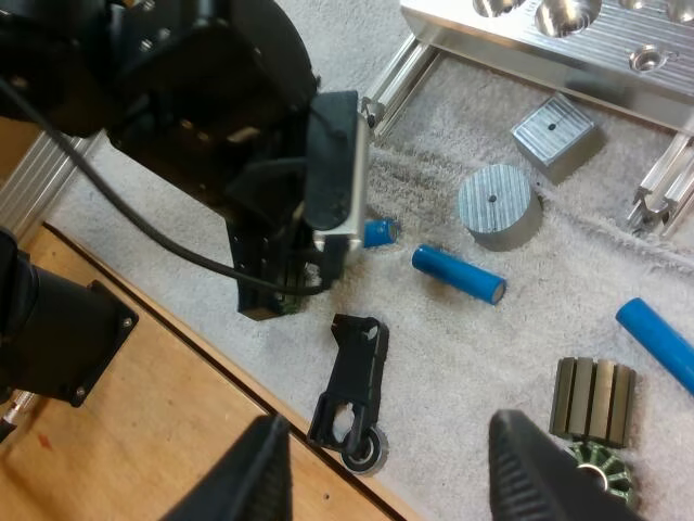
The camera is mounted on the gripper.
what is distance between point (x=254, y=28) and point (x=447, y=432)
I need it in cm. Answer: 25.9
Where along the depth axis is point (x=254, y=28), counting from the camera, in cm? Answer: 28.5
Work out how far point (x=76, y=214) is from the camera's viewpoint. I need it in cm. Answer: 67.7
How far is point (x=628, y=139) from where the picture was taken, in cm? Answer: 42.7
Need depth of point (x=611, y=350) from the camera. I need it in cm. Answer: 38.3
